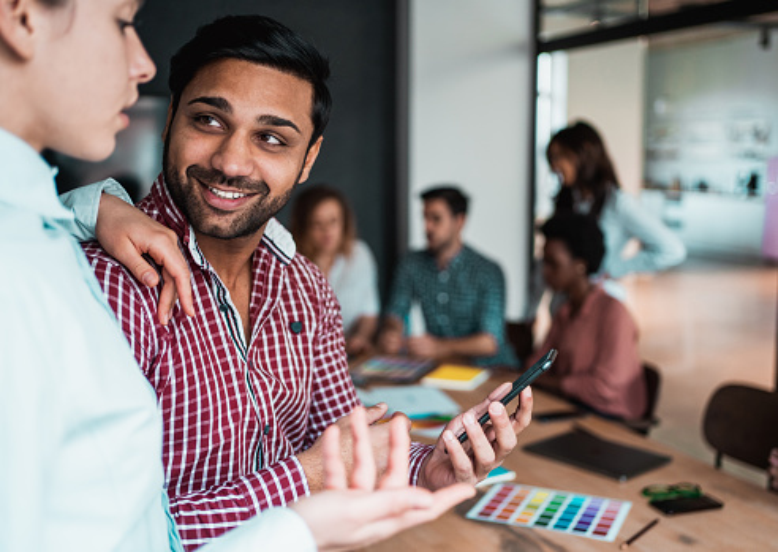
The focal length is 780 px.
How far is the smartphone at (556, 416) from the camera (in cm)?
250.8
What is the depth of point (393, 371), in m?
3.094
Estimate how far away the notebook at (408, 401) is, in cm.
263.1
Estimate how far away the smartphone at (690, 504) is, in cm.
181.5
